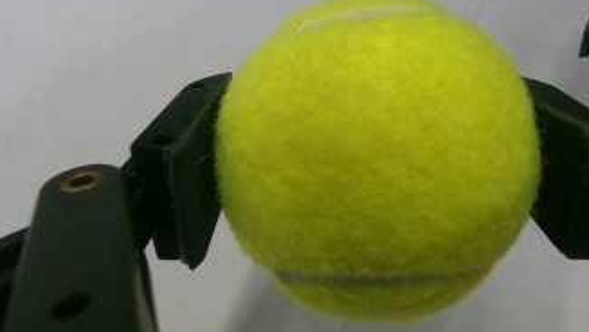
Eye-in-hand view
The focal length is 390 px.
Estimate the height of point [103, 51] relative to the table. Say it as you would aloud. Zero millimetres
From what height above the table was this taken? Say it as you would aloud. One hundred fifty-seven millimetres
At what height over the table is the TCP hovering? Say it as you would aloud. Sixty-seven millimetres
